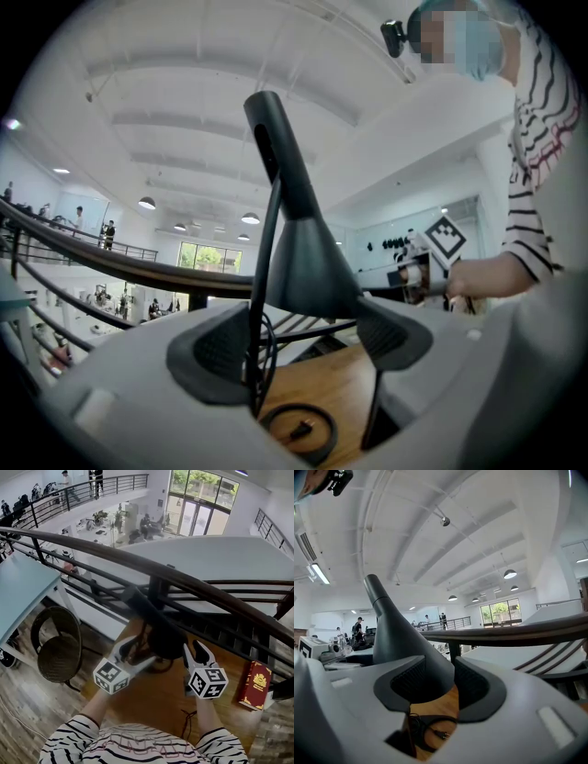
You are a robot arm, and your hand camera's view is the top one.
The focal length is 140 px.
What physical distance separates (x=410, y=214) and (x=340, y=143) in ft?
8.568

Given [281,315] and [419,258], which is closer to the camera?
[419,258]

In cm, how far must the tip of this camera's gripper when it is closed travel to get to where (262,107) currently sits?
20.4

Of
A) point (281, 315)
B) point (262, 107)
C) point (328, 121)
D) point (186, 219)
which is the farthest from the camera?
point (186, 219)

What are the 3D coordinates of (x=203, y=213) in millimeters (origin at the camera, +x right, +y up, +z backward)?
(-4629, 978, -5976)

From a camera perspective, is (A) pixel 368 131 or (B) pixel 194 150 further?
(B) pixel 194 150

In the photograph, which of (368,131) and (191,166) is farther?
(191,166)

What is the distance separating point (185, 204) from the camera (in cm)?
516.1

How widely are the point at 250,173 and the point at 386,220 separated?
14.843 feet

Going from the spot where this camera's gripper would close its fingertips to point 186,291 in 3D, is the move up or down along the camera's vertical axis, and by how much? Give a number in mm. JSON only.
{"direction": "down", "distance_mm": 128}

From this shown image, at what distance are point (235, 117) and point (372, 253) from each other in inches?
207.69

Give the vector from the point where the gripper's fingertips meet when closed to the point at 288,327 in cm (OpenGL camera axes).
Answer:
(-17.5, -149.6, -191.1)

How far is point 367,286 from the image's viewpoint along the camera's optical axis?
159 mm

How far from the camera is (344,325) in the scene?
0.652m

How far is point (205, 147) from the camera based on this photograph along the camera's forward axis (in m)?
3.089

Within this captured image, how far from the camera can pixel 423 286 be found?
5.69 inches

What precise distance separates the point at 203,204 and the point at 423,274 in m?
6.845

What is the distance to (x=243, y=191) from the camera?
485.4 centimetres

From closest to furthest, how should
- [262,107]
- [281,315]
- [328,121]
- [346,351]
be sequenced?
[262,107] < [346,351] < [281,315] < [328,121]

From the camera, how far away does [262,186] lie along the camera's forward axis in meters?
4.665

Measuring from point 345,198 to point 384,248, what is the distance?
2289 millimetres

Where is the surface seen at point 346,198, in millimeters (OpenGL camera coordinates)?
(969, 693, -2636)

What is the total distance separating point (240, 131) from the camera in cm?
280.0

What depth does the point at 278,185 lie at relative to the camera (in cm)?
14.4

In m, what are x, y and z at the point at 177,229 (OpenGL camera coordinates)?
(-5.916, 0.168, -5.554)

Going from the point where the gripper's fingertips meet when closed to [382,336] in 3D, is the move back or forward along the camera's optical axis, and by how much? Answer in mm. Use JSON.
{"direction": "back", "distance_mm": 52}

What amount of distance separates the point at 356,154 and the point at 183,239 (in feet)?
25.330
